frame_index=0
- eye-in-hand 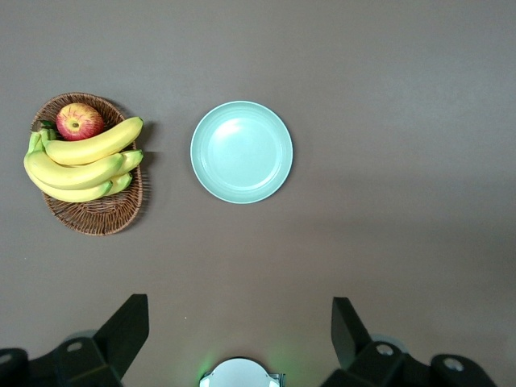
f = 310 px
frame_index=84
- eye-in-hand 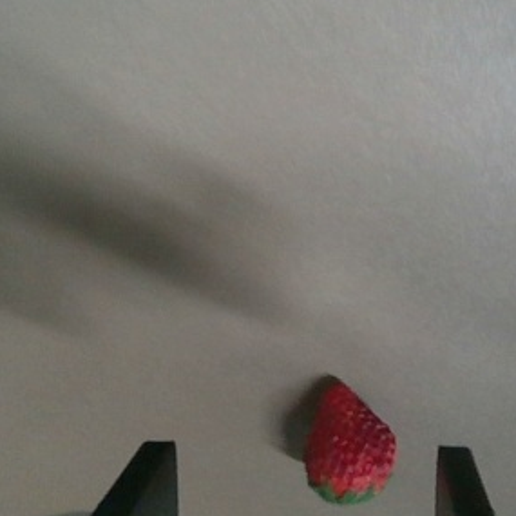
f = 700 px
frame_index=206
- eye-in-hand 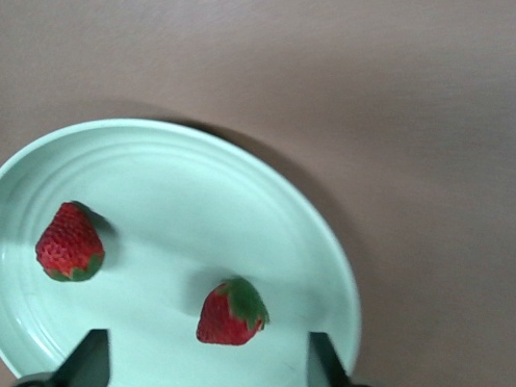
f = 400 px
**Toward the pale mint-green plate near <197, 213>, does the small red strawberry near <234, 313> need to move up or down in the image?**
up

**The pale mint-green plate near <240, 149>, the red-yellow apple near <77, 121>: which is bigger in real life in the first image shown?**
pale mint-green plate

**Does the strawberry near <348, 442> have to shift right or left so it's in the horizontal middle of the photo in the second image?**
left

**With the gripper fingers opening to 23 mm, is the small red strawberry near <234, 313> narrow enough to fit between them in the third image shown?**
nope

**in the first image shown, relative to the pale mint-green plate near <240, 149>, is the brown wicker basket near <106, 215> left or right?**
left

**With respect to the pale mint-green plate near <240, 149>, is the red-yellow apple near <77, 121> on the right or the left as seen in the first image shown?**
left

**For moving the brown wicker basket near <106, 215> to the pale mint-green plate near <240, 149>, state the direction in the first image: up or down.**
up

